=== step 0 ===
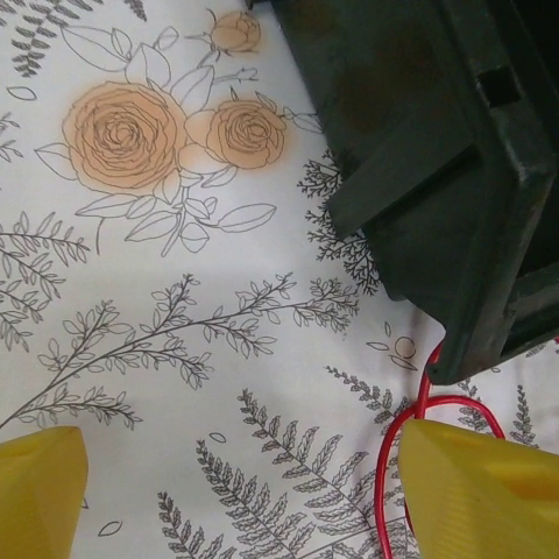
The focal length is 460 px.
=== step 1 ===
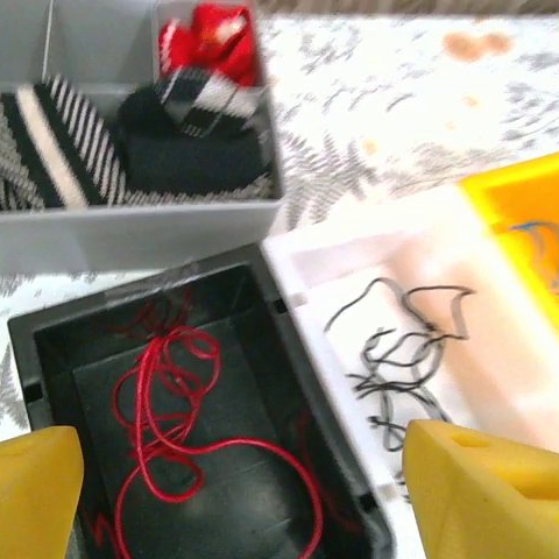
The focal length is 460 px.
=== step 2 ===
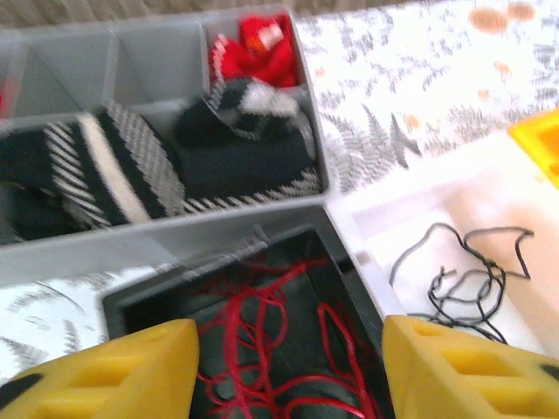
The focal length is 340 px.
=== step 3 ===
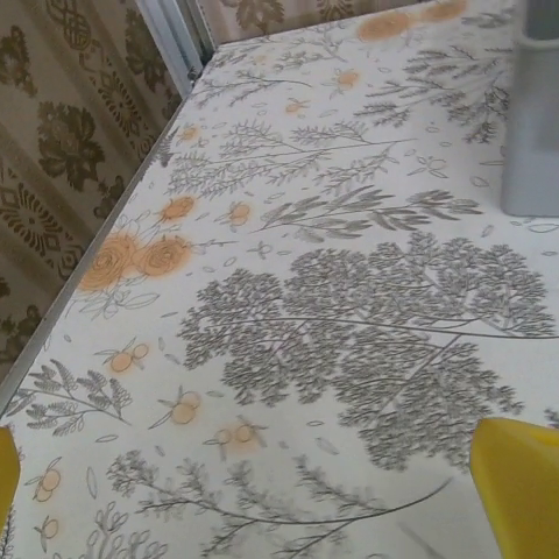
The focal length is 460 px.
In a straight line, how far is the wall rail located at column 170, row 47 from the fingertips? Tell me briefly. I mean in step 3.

44.3 cm from the fingertips.

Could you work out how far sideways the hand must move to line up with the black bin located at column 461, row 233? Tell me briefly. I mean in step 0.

Just about 5.0 cm right.

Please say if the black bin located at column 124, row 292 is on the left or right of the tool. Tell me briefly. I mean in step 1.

The black bin located at column 124, row 292? left.

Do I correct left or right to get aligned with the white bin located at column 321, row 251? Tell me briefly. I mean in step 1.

Right, as far as I can tell.

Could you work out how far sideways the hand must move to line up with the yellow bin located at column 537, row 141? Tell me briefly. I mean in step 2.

Looks like 14.7 cm right.

